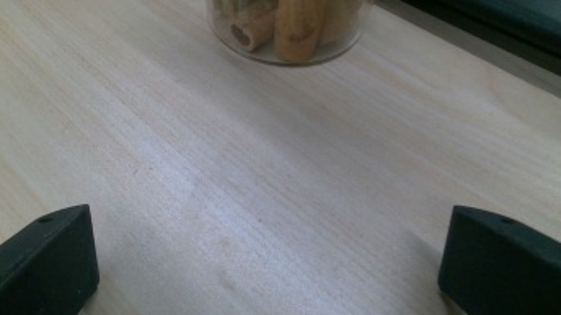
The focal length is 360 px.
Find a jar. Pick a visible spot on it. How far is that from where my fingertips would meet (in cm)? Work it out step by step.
Where the fingertips would meet: at (263, 216), depth: about 11.2 cm
Jar: at (282, 31), depth: about 12.1 cm
Ahead = object depth - fingertip depth = 12.1 - 11.2 = 0.9 cm
Right of the fingertips: about 0.7 cm
Down from the fingertips: about -6.2 cm
Total distance = sqrt(ahead^2 + right^2 + down^2) = sqrt(0.9^2 + 0.7^2 + (-6.2)^2) = 6.3 cm
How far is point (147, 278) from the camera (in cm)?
9.7
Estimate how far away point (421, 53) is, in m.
0.136
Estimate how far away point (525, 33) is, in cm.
12.5
